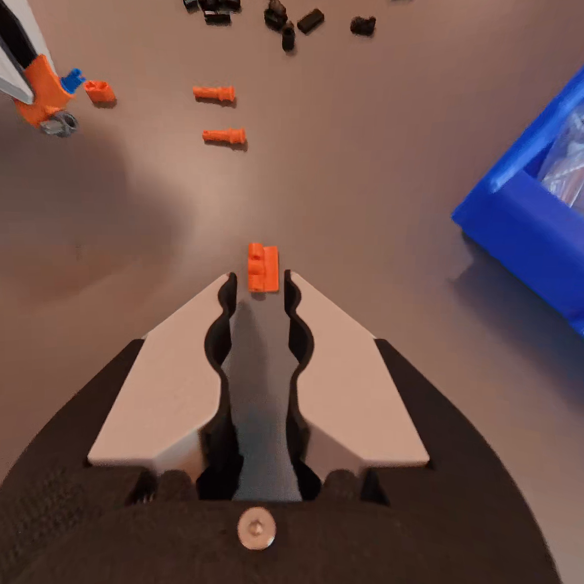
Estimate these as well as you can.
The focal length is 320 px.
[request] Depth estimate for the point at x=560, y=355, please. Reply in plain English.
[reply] The camera is 16.3 cm from the point at x=560, y=355.
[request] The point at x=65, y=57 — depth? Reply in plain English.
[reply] The camera is 19.8 cm from the point at x=65, y=57.
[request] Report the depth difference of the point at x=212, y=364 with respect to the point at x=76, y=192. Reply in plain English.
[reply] That's about -9.0 cm.
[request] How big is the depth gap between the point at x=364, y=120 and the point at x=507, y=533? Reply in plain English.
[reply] Approximately 13.9 cm.
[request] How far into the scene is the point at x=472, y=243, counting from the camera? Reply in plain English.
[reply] Approximately 17.6 cm.
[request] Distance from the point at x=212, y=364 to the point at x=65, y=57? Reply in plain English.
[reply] Roughly 23.9 cm in a straight line.
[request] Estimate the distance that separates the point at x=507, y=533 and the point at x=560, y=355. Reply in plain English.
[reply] It comes to 14.0 cm.
